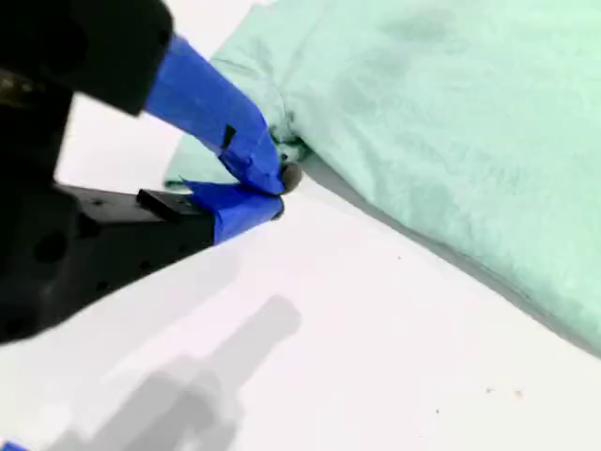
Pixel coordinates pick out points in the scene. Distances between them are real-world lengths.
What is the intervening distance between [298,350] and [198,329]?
0.05 m

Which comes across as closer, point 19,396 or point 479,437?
point 479,437

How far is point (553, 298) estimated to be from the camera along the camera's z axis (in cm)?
13.2

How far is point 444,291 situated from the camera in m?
0.15

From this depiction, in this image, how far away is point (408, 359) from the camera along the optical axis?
13.6cm

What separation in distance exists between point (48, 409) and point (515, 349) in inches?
6.93

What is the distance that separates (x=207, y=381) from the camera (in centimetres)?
15.2

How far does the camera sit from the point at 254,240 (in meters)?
0.19

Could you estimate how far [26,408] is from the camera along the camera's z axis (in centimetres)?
16.7

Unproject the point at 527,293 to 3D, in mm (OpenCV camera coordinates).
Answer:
(68, 28, 137)

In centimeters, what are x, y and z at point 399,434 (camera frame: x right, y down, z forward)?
(2.3, 7.2, 12.3)

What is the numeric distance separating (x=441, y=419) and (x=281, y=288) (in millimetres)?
77

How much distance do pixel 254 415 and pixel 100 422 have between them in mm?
62

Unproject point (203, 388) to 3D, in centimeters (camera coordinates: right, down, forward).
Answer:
(-4.3, 6.9, 15.1)

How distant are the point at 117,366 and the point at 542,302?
0.16 metres

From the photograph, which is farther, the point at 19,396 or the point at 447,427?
the point at 19,396

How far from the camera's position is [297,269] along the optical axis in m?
0.17

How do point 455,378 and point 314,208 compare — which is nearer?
point 455,378

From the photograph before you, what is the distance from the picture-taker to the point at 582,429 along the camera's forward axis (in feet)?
0.37

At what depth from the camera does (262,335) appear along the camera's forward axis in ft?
0.52
